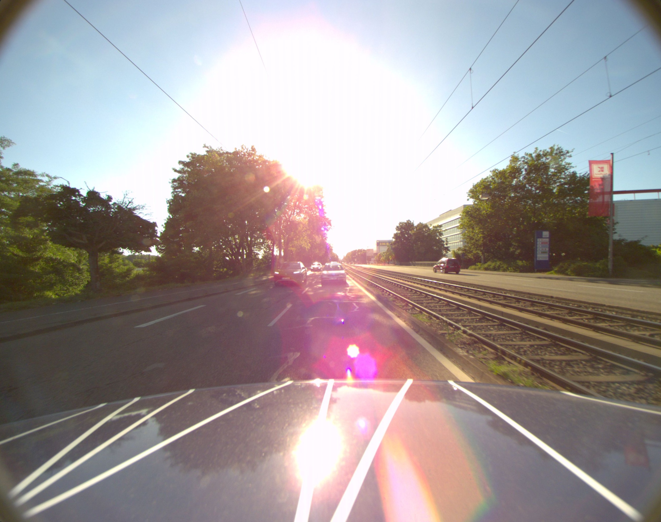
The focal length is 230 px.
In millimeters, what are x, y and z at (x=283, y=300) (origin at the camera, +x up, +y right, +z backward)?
(-1630, -2134, -10290)

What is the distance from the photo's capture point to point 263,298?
10.9 m

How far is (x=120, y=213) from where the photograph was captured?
405 inches

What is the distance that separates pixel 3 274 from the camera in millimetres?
15579

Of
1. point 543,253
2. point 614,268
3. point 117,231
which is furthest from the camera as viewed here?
point 543,253

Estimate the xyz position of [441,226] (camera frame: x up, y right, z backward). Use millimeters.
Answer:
(11325, 33290, -70758)

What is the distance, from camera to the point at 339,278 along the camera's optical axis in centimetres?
1685

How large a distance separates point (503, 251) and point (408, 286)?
2392 centimetres

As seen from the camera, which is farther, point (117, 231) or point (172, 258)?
point (172, 258)

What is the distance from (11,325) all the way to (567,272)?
34.5 meters

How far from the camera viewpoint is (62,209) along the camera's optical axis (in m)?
10.4

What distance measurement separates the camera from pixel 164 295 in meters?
11.3

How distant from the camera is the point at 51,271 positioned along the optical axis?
20.1 m

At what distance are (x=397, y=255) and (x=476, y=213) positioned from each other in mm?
50831

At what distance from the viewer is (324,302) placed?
952 cm

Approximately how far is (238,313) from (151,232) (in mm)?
8836

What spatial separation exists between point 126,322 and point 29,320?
100.0 inches

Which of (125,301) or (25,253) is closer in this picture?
(125,301)

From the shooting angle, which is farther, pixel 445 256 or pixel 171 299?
pixel 445 256

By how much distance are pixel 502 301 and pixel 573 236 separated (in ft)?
87.3

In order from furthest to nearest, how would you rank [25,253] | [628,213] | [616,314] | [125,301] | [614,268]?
1. [628,213]
2. [25,253]
3. [614,268]
4. [125,301]
5. [616,314]

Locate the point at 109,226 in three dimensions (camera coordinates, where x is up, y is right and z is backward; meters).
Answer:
(1.51, -9.12, -9.52)

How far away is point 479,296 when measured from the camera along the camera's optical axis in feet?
37.8
